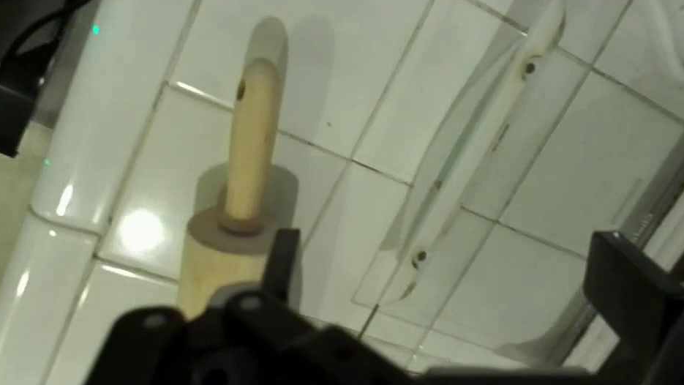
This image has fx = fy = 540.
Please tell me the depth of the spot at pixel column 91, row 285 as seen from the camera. 31.9 centimeters
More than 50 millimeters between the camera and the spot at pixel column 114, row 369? yep
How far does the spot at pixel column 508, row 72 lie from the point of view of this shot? 32.0 centimeters
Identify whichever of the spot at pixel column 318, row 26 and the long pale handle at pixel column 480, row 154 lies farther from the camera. the long pale handle at pixel column 480, row 154
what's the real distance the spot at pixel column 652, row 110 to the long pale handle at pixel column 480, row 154 12.3 centimeters
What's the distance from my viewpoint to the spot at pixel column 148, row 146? 29.3 centimeters
